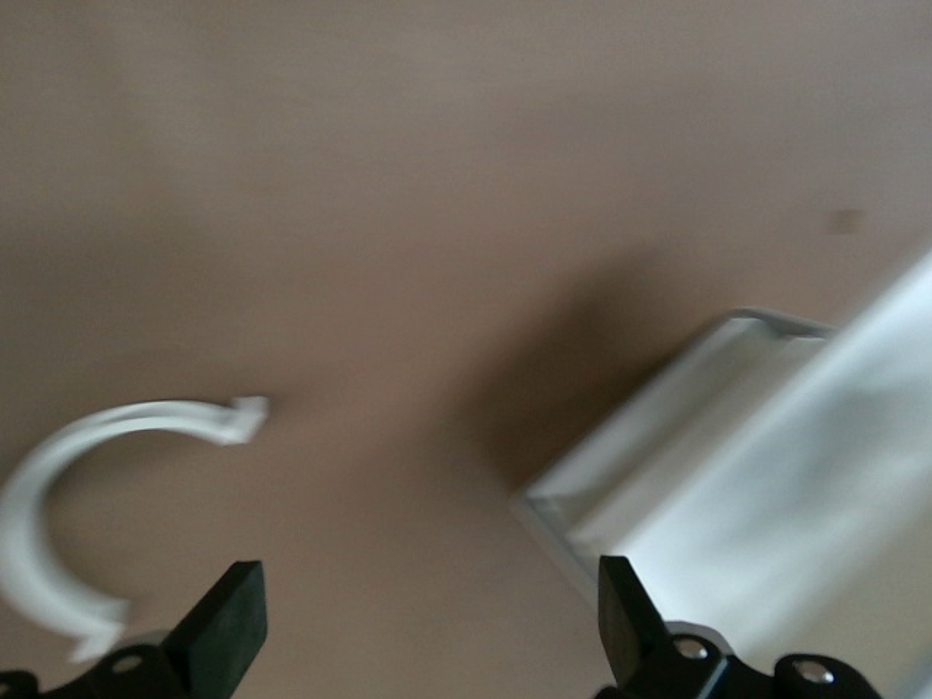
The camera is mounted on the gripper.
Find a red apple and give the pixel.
I don't see a red apple.
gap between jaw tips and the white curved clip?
The gap is 306 mm.
